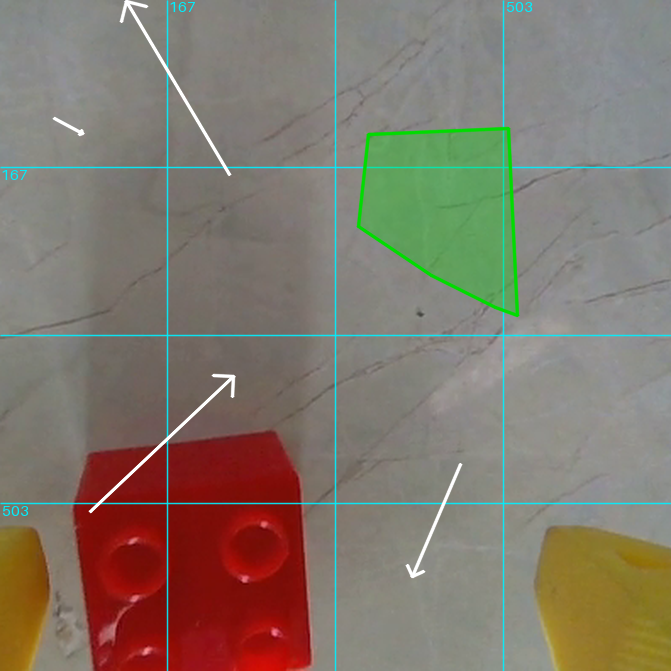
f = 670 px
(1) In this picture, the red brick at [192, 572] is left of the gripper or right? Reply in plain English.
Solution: The lateral correction needed for the red brick at [192, 572] is to the left.
